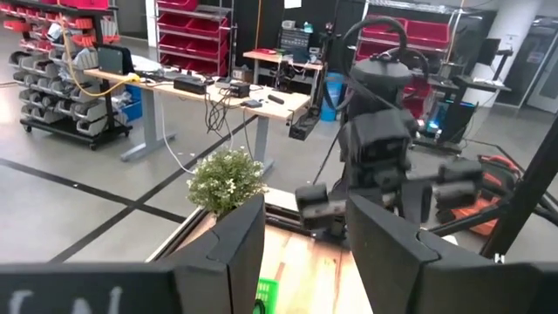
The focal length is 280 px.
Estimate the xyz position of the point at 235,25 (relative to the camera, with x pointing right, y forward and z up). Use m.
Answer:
(-0.809, 4.995, 2.377)

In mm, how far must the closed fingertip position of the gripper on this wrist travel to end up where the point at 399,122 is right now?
208

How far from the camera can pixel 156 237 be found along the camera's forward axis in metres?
1.853

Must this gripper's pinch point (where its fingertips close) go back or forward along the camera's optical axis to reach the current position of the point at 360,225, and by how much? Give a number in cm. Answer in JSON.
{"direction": "back", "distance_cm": 1.9}

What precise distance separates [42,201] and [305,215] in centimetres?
248.5

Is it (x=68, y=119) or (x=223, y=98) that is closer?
(x=223, y=98)

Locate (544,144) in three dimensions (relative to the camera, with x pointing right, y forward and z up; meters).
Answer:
(0.522, 0.554, 0.030)

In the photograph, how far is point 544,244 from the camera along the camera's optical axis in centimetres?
235.8

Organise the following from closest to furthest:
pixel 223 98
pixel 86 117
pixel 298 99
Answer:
pixel 223 98 < pixel 298 99 < pixel 86 117

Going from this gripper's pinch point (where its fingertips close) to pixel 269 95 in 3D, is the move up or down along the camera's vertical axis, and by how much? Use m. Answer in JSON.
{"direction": "up", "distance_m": 0.557}

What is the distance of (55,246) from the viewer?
1.691 metres

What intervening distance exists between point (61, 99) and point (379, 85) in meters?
3.265

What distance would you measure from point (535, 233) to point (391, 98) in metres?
3.135

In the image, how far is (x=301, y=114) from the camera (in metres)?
2.325

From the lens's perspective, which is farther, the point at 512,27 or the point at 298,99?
the point at 512,27

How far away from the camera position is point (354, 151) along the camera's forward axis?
0.306 metres

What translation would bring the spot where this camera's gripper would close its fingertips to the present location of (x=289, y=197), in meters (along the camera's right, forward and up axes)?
(0.018, 0.819, -0.106)

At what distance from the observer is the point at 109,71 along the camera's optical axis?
2.416 meters

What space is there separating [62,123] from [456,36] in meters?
5.168

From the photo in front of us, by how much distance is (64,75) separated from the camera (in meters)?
2.476

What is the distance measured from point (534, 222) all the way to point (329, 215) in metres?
3.326

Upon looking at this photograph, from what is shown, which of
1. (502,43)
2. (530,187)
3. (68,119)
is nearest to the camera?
(530,187)

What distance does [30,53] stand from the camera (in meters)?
2.641

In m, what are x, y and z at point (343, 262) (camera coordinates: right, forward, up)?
(0.161, 0.723, -0.263)

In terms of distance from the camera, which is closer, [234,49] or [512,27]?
[512,27]

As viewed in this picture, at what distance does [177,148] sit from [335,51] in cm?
301.3

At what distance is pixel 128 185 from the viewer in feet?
7.692
